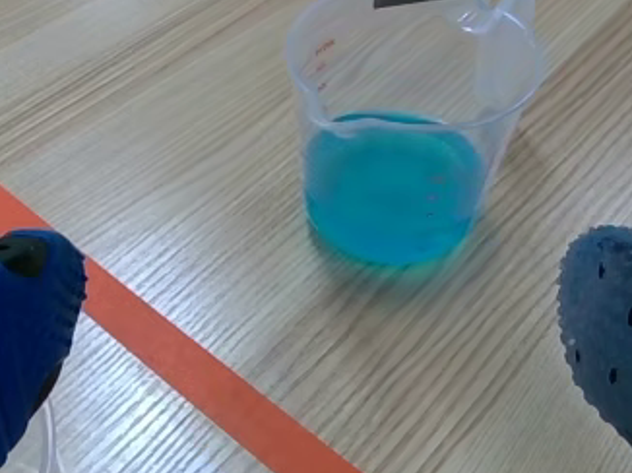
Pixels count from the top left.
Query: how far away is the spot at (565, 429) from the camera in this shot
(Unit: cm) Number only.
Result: 27.3
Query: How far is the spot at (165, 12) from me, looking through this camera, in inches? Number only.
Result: 17.5
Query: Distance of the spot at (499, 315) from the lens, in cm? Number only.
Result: 30.5
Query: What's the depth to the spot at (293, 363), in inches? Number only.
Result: 11.3
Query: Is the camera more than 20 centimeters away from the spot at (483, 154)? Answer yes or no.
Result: Yes.
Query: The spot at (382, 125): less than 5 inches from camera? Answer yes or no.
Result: No.
